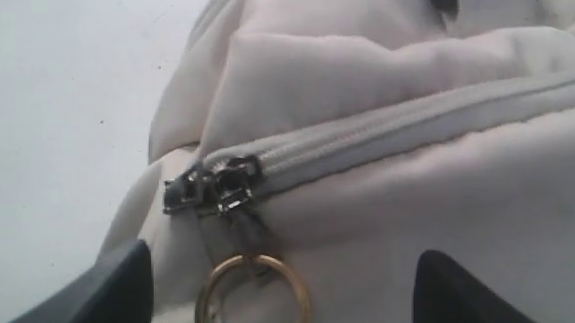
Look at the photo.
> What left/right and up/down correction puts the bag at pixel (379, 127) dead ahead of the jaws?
0.026 m to the right and 0.032 m up, then it's aligned.
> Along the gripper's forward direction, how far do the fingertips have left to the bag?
The bag: 0.024 m.
